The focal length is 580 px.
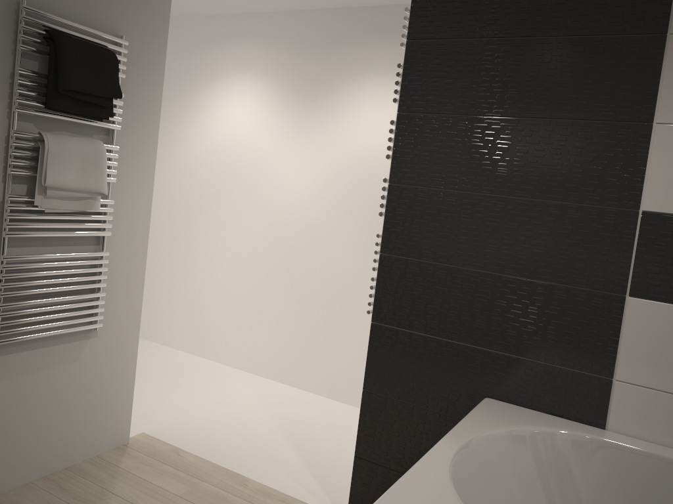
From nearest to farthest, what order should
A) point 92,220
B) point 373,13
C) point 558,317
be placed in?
point 558,317
point 92,220
point 373,13

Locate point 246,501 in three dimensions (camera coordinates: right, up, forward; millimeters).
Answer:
(-380, -1142, 2470)

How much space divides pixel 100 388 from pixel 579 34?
2.46m

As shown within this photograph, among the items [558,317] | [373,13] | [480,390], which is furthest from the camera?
[373,13]

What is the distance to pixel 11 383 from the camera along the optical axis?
2292 mm

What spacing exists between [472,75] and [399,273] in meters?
0.80

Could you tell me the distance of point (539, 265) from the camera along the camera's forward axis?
6.64 feet

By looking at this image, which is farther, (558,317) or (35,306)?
(35,306)

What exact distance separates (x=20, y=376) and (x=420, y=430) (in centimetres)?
160

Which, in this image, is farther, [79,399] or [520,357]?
[79,399]

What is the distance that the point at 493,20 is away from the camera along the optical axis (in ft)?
6.88

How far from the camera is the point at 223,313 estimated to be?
167 inches

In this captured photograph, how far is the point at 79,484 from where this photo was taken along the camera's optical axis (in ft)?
8.04

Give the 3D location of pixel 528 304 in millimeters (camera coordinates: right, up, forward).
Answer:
(674, -253, 2043)

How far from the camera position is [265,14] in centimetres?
405

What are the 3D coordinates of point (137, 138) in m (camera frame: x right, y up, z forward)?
(-0.91, 0.43, 2.66)

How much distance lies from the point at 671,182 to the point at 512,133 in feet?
1.72

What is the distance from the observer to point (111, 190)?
101 inches

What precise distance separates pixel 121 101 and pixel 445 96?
1.37m

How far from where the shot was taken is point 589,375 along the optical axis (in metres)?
1.95

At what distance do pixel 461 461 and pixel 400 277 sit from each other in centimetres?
81

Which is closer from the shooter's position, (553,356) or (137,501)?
(553,356)

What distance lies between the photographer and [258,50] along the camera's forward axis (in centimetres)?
408
